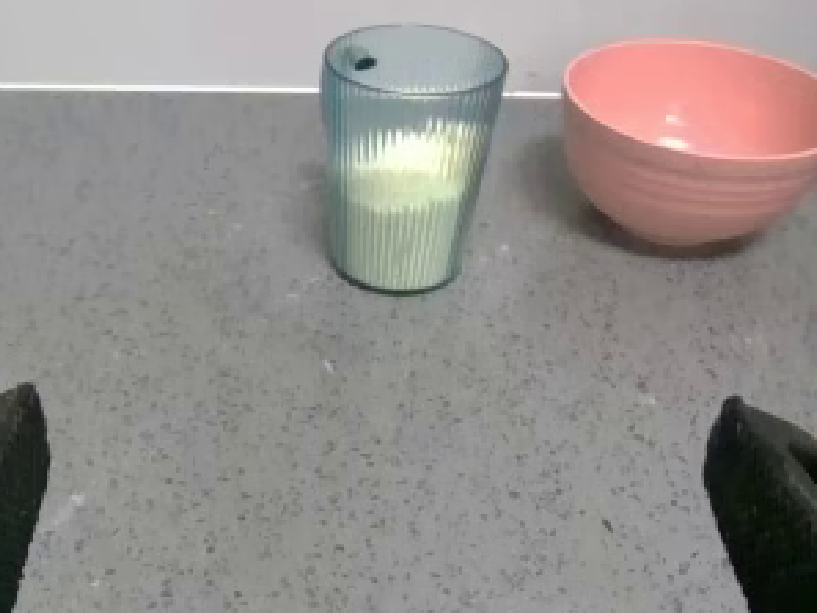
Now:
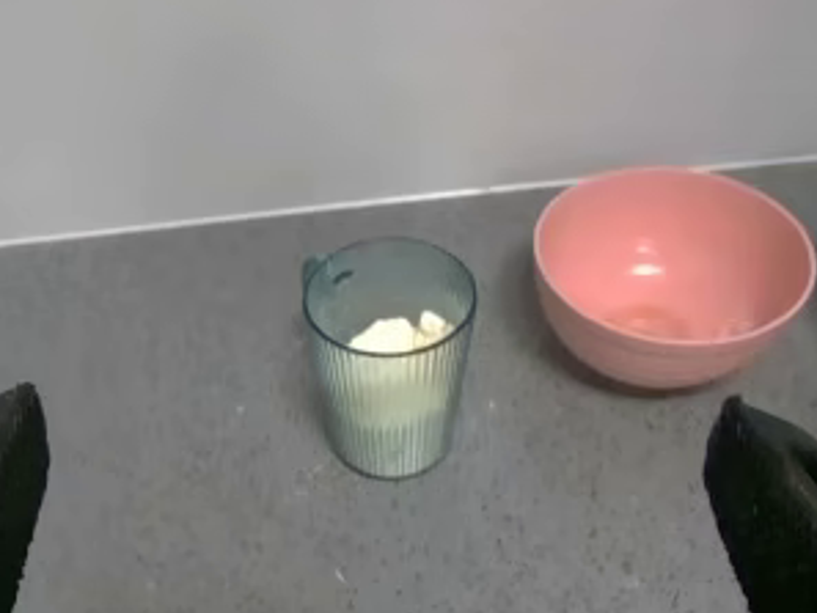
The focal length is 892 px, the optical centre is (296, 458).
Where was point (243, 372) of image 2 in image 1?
[243, 200]
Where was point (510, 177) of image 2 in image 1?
[534, 83]
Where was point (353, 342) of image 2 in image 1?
[366, 150]
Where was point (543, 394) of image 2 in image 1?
[558, 244]
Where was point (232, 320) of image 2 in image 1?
[237, 161]
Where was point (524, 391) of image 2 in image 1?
[537, 240]
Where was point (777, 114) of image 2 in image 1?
[805, 48]
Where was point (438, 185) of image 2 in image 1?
hidden
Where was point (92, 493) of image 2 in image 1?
[65, 277]
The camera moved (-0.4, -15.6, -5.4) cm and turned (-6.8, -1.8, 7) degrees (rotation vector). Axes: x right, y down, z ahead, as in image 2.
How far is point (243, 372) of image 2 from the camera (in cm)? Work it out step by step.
In image 1: (243, 200)
Lens distortion: small
With the camera's turn undone = (243, 200) rotated by (6.8, 1.8, -7) degrees = (230, 89)
Shift in y = 89 - 372 = -283 px
Pixels from centre = 89 - 458 = -369 px
Depth = (focal length · move down - pixels from centre · move ahead) / shift = (892 · (-15.6) - (-369) · (-5.4)) / (-283) = (-13915.2 - 1992.6) / (-283) = -15907.8 / (-283) = 56.2 cm
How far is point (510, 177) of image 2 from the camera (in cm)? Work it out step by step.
In image 1: (534, 83)
Lens distortion: small
With the camera's turn undone = (534, 83) rotated by (6.8, 1.8, -7) degrees = (522, -83)
Shift in y = -83 - 177 = -260 px
Pixels from centre = -83 - 458 = -541 px
Depth = (focal length · move down - pixels from centre · move ahead) / shift = (892 · (-15.6) - (-541) · (-5.4)) / (-260) = (-13915.2 - 2921.4) / (-260) = -16836.6 / (-260) = 64.8 cm
